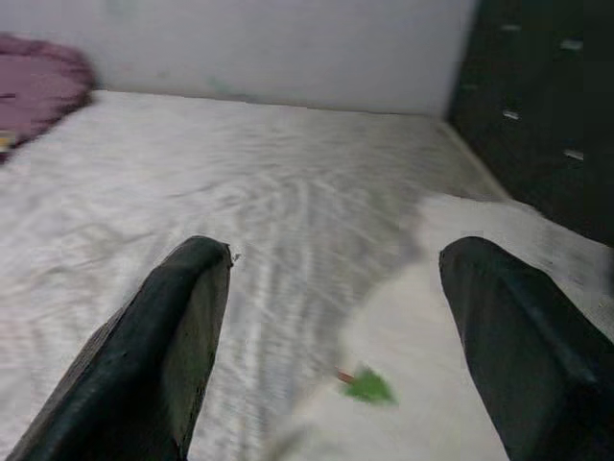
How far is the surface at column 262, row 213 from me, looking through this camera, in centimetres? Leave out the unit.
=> 81.8
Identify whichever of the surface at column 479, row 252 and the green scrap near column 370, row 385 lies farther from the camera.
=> green scrap near column 370, row 385
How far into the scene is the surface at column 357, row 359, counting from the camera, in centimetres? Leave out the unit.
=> 39.4
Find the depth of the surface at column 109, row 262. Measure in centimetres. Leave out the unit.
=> 66.7
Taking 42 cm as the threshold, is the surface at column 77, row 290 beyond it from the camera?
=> Yes
